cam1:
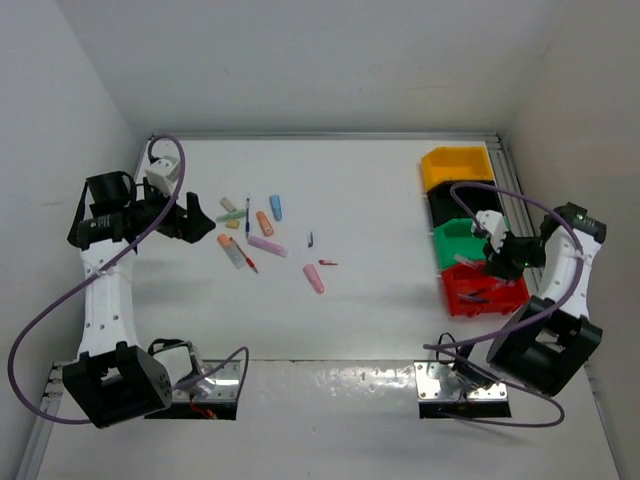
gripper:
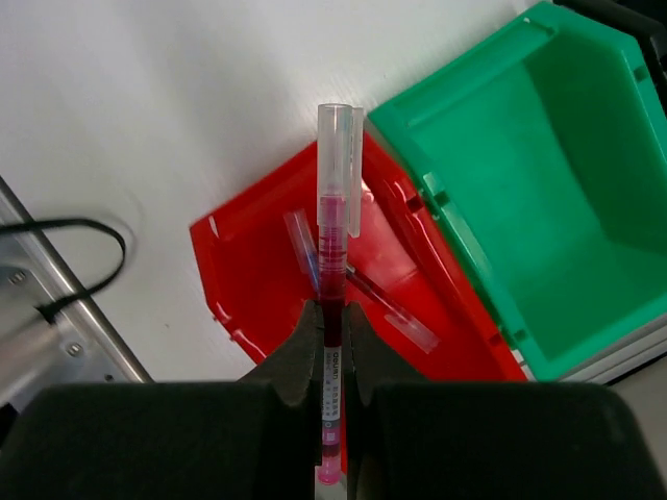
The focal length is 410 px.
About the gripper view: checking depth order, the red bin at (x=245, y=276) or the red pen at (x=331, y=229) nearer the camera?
The red pen.
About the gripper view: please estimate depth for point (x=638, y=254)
Roughly 25.9cm.
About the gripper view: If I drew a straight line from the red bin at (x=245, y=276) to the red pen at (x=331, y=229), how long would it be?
Roughly 13.1cm.
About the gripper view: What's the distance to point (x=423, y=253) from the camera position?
Roughly 23.7cm.
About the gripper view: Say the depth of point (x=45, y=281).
Roughly 27.2cm.
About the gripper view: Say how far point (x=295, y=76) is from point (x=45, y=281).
Roughly 21.5cm.
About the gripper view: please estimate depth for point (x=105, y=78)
Roughly 25.5cm.
